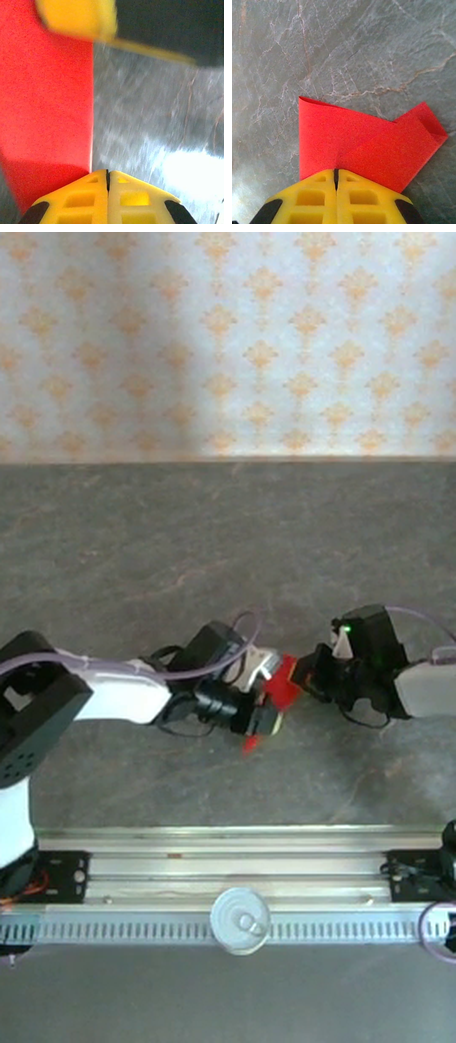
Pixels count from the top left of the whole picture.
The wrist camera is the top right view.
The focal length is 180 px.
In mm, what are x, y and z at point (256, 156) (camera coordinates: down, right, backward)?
(47, -92, -187)

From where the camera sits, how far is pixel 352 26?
0.241 feet

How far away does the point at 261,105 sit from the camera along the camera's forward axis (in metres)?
0.15

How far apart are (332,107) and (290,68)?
0.04 metres

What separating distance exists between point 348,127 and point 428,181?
0.121 feet

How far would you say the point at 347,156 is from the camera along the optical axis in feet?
0.28

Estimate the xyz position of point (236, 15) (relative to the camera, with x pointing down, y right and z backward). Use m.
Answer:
(-0.087, -0.097, -0.160)

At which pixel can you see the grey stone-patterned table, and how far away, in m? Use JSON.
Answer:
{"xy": [327, 46], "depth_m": 0.086}

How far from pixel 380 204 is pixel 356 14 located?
71 mm

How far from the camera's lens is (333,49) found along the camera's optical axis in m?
0.08

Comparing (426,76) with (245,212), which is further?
(245,212)

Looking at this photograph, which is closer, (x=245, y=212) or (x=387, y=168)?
(x=387, y=168)

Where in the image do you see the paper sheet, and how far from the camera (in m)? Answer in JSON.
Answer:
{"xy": [364, 139], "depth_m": 0.077}

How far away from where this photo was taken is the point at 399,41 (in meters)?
0.06

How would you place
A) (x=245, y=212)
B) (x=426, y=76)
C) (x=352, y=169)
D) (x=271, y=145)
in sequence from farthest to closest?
(x=245, y=212) > (x=271, y=145) > (x=352, y=169) > (x=426, y=76)

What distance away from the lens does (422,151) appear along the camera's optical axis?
0.06m

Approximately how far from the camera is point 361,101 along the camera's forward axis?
0.08 metres

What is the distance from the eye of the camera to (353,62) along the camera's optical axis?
7.7cm
